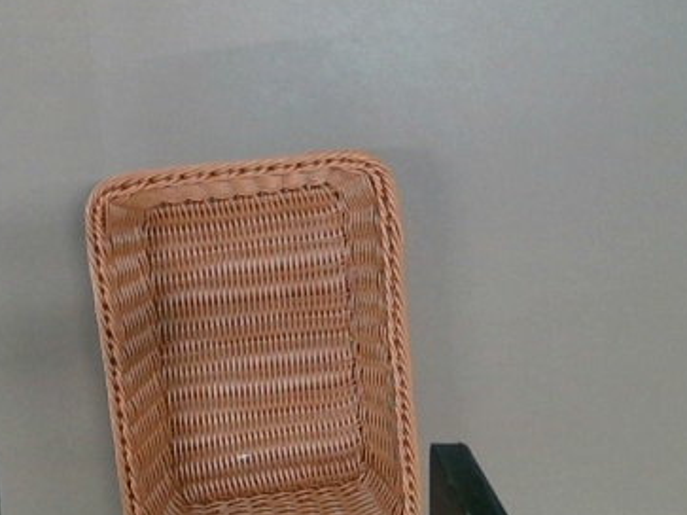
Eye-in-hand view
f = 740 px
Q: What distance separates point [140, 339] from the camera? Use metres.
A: around 0.616 metres
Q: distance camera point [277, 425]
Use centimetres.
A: around 66.3 centimetres
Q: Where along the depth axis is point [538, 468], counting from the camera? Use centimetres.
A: around 69.8 centimetres
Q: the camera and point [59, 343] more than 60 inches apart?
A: nope
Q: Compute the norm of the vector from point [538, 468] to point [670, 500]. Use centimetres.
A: around 12.7 centimetres
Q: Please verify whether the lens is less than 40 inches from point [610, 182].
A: yep
